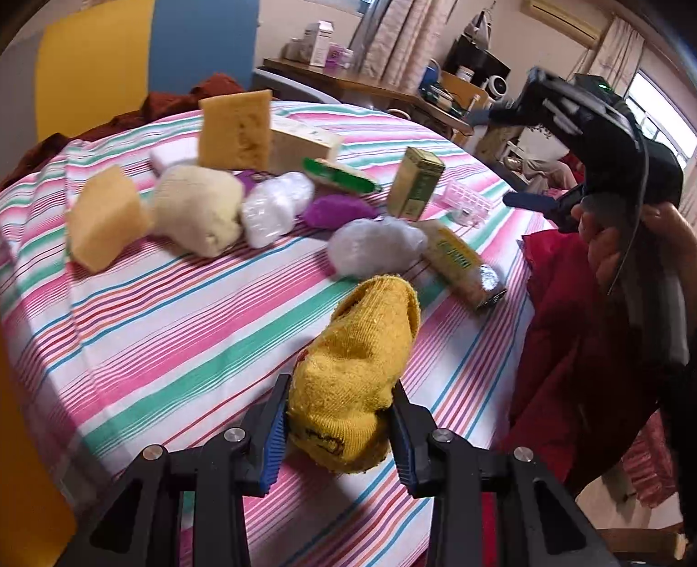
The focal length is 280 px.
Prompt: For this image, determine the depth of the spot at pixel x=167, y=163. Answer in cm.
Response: 21.3 centimeters

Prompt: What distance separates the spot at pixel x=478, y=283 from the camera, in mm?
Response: 217 millimeters

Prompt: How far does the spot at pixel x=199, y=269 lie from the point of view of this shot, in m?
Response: 0.167 meters

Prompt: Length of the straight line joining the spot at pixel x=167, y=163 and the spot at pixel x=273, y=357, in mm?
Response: 220 millimeters

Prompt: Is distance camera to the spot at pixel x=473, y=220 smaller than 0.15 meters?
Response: no

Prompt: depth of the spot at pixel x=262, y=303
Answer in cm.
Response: 16.4 centimeters

